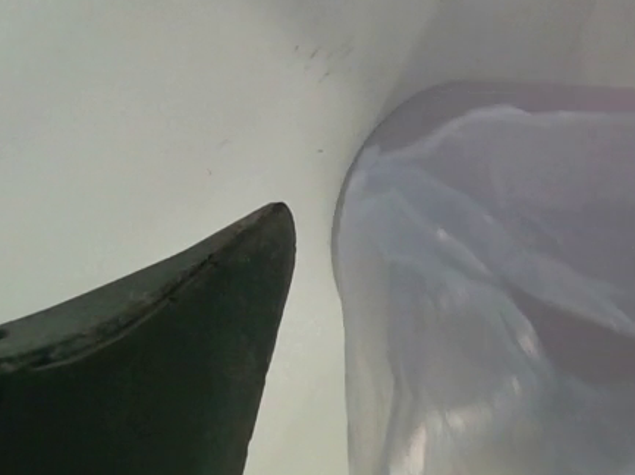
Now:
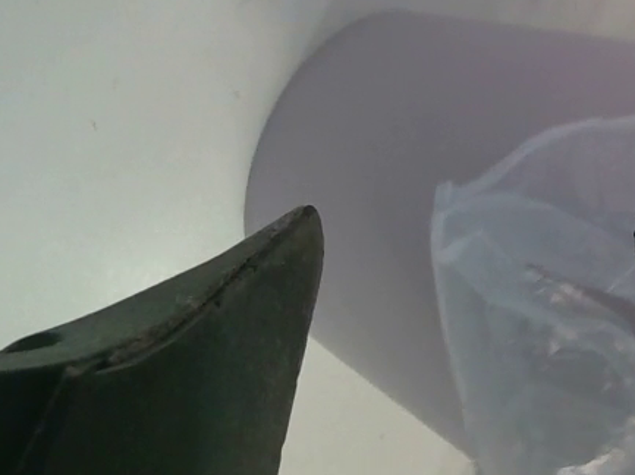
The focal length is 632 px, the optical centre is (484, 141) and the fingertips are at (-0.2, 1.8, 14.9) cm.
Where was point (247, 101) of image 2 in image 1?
[329, 157]
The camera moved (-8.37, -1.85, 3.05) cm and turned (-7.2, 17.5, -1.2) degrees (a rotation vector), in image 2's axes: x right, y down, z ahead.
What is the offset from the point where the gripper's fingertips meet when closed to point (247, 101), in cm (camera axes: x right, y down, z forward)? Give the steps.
Match in image 1: (329, 157)
Lens distortion: small
Without the rotation = (329, 157) rotated by (7.2, -17.5, 1.2) degrees = (99, 67)
Parallax in x = 99 - 247 = -148 px
Pixels from centre = 99 - 484 = -385 px
Depth = (focal length × move right - pixels from centre × move ahead) / parallax = (632 × (-8.37) - (-385) × 3.05) / (-148) = (-5289.84 - (-1174.25)) / (-148) = -4115.59 / (-148) = 27.8 cm
Right of the camera = (x - centre x) × depth / focal length = (247 - 484) × 27.8 / 632 = -10.4 cm
Down from the camera = (y - centre y) × depth / focal length = (101 - 141) × 27.8 / 632 = -1.8 cm
From the fingertips = (right, down, depth) - fingertips = (-10.4, -1.8, 27.8) - (-0.2, 1.8, 14.9) = (-10.2, -3.6, 12.9) cm
Between the fingers? no
